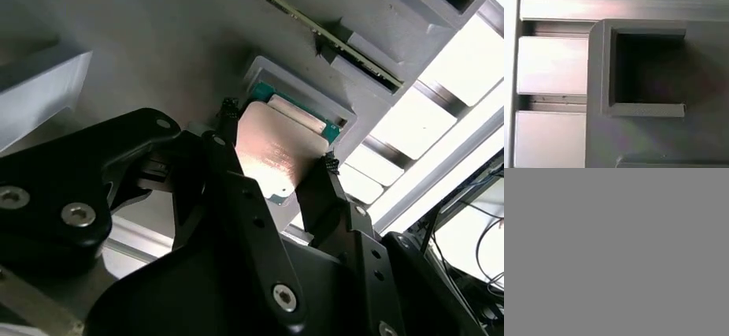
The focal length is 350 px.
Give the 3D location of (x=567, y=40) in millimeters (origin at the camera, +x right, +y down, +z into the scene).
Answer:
(-25, -23, 189)

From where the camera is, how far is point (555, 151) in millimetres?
188

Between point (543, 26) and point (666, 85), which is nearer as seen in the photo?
point (666, 85)

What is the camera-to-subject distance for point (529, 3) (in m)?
0.192

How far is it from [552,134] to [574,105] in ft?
0.064

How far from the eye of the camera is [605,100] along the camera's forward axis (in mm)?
137

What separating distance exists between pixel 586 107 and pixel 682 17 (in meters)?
0.069

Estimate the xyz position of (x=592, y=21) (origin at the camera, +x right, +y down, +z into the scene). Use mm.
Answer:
(-13, -34, 188)

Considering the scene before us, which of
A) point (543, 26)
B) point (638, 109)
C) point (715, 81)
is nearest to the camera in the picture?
point (638, 109)

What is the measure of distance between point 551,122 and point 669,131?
0.207 ft

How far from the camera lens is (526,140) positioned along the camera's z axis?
19.0 cm

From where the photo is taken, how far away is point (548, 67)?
0.622ft

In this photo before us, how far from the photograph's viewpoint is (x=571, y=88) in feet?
0.615

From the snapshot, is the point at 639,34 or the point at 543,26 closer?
the point at 639,34

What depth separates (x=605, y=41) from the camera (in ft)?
0.456

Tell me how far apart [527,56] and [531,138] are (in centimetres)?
4.4

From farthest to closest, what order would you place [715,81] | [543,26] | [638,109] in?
[543,26] → [715,81] → [638,109]

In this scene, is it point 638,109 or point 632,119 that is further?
point 632,119

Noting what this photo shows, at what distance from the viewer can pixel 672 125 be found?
0.172 metres

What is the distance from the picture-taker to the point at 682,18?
0.180 m

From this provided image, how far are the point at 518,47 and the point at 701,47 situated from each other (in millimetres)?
98

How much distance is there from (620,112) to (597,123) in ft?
0.140

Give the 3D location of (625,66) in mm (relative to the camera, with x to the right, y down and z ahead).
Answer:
(4, -8, 162)
